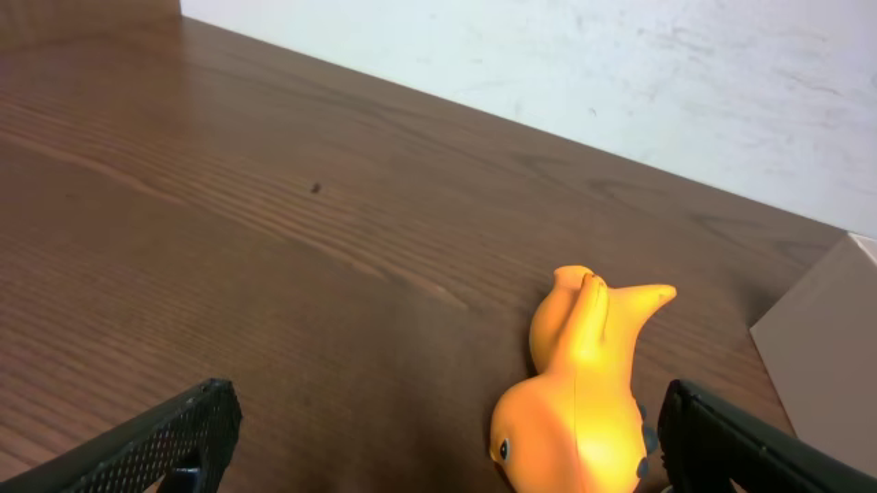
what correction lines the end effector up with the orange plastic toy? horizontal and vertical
right 53 millimetres, down 83 millimetres
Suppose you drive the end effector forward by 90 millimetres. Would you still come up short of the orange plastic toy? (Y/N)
N
